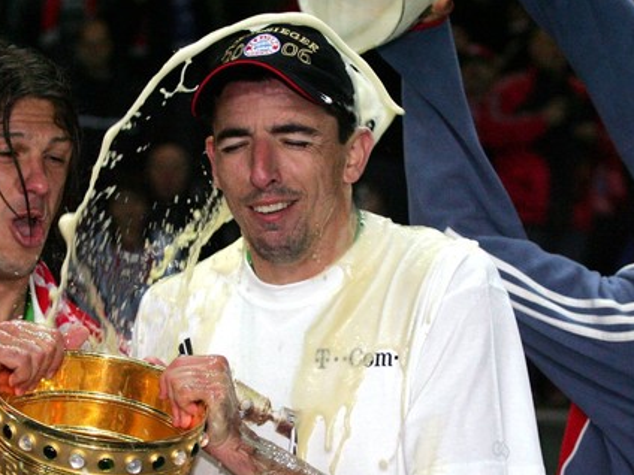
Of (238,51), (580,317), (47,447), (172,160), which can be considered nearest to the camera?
(47,447)

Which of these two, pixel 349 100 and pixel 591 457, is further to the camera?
pixel 591 457

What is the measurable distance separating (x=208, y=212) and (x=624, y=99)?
3.79ft

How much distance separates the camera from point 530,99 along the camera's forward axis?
918 cm

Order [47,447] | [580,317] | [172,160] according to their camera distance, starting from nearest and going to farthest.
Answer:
[47,447] → [580,317] → [172,160]

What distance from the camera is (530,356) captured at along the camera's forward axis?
3.61 metres

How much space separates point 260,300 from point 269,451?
367 mm

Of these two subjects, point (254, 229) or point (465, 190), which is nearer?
point (254, 229)

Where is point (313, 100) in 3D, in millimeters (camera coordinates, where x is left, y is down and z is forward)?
(7, -249, 2874)

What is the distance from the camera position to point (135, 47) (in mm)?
9639

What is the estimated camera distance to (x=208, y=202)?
137 inches

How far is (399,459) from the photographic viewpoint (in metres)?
2.80

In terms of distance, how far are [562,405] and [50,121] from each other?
558 cm

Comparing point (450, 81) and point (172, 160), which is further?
point (172, 160)

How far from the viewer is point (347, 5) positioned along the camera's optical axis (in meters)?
3.24

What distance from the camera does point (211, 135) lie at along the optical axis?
3.08m

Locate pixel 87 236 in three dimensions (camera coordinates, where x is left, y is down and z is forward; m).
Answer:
(0.49, 0.00, 3.34)

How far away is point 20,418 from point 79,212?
814 millimetres

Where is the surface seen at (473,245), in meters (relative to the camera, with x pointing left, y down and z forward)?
(-0.30, 0.02, 3.00)

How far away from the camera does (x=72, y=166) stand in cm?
322

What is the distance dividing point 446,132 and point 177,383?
1.15 m

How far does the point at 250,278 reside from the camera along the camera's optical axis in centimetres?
302

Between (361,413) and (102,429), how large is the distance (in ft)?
1.54
